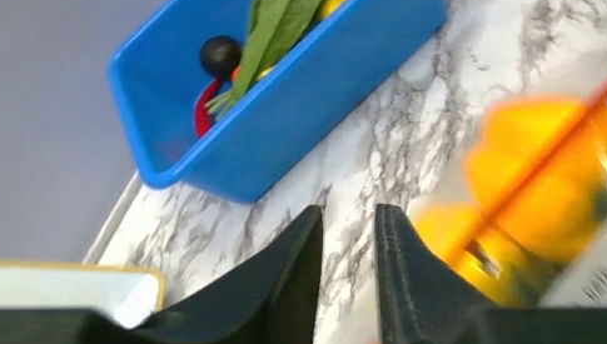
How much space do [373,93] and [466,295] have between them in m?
0.54

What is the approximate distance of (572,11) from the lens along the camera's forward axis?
502 mm

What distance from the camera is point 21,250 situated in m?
0.74

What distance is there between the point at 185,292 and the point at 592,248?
0.53 metres

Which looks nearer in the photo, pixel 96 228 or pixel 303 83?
pixel 303 83

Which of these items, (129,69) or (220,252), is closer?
(220,252)

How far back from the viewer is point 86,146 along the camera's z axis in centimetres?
77.8

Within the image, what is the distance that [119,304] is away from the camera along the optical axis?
0.60 meters

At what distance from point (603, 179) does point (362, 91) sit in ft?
1.41

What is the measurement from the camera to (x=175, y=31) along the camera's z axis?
74.9 cm

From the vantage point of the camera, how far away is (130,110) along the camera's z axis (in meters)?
0.65

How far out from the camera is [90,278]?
614 mm

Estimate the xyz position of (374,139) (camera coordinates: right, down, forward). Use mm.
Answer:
(78, -35, 577)

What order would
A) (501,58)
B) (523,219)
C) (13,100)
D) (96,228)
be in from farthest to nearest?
(96,228) > (13,100) > (501,58) > (523,219)

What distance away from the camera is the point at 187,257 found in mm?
663

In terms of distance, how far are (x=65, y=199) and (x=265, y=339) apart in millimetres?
761

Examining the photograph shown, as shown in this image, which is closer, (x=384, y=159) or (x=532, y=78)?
(x=532, y=78)

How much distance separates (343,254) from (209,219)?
208mm

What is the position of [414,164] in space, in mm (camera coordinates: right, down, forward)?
(111, -7, 529)

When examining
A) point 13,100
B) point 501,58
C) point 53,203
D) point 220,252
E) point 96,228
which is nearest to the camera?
point 501,58

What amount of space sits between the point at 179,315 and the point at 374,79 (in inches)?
21.37

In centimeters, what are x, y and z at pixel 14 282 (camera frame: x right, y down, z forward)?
(-29.1, 11.2, 59.9)

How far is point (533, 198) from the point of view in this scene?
7.27 inches
